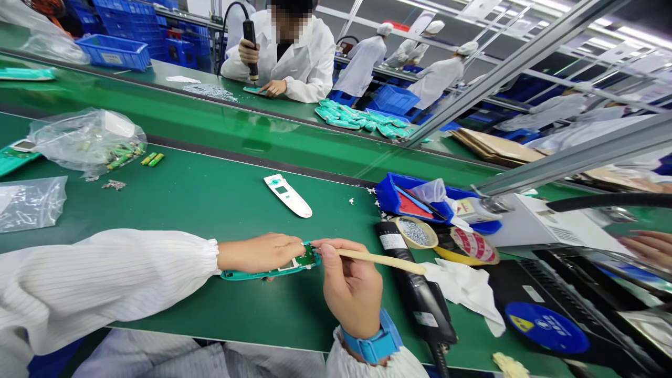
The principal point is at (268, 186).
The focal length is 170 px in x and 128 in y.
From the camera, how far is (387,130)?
668 mm

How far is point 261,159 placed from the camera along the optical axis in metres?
0.39

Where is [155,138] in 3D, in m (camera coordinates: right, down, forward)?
(-0.241, -0.136, 0.352)

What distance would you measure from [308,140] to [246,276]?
0.66m

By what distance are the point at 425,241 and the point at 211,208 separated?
1.354 ft

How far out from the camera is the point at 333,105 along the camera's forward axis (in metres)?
0.74

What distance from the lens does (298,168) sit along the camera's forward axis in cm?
38.8

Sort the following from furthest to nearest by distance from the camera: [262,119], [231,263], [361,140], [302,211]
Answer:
[262,119] → [361,140] → [302,211] → [231,263]

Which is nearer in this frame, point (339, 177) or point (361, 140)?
point (339, 177)

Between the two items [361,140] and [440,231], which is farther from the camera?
[361,140]

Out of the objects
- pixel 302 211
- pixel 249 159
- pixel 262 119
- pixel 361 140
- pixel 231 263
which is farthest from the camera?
pixel 262 119

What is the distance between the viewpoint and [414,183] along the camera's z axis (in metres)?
0.38

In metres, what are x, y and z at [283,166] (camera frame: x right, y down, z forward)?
(0.035, -0.064, 0.382)

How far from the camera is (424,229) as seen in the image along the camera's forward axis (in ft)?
1.11

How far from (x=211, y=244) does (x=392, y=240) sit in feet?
0.96

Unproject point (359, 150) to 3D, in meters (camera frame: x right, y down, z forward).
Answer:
(0.377, -0.199, 0.684)

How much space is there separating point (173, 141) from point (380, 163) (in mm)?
727

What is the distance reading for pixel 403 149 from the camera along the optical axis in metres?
0.68

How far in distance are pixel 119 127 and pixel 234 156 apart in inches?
8.01

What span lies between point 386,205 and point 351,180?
0.10 m

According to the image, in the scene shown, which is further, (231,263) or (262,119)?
(262,119)

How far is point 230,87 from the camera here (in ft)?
2.35

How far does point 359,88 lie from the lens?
8.260 feet
